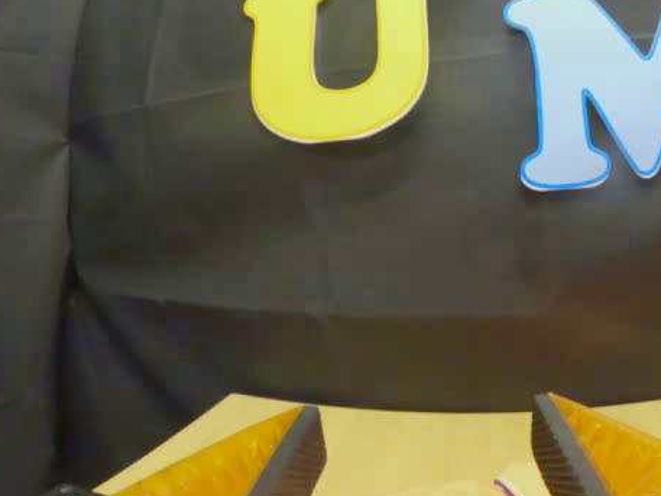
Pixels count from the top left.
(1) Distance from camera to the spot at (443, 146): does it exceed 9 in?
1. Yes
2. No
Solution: 1
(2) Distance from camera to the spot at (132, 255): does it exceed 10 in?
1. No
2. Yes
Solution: 2
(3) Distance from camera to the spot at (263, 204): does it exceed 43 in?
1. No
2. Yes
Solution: 1
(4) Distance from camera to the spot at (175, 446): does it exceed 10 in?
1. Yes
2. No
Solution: 1
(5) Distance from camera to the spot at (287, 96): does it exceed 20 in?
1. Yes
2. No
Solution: 1
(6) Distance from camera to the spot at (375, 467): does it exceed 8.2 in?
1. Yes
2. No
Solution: 1
